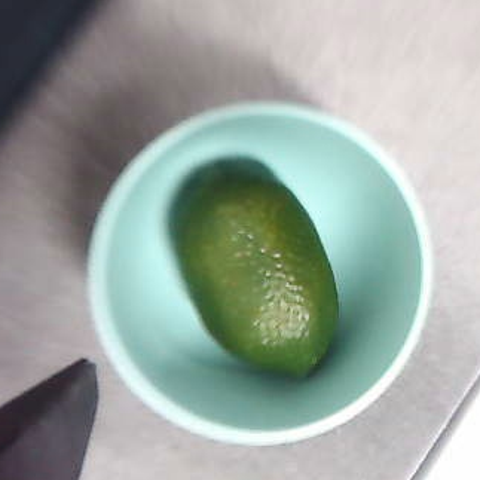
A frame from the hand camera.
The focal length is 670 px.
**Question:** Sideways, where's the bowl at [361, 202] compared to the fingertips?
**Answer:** 1.6 cm to the right

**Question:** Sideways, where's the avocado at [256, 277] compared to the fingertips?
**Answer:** 2.4 cm to the left

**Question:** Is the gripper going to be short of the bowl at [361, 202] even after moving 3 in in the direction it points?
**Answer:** yes

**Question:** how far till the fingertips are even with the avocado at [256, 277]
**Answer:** 11.5 cm

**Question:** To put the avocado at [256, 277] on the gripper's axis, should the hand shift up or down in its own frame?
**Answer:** down

